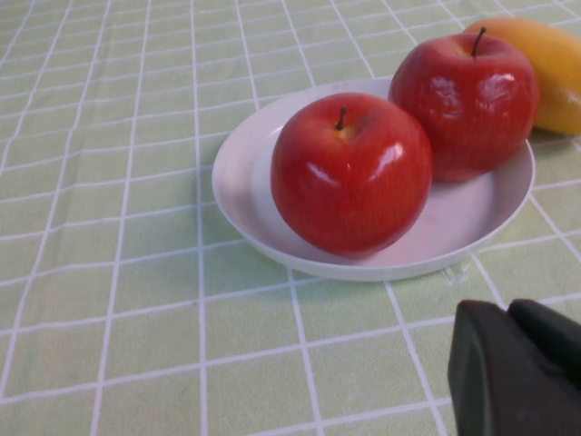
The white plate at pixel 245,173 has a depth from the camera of 357 millimeters.
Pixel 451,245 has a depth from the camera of 294 millimeters.
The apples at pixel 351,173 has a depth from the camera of 244 millimeters.
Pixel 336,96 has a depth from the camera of 277 millimeters.
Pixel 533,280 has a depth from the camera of 275 millimeters.
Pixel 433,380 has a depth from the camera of 241 millimeters.
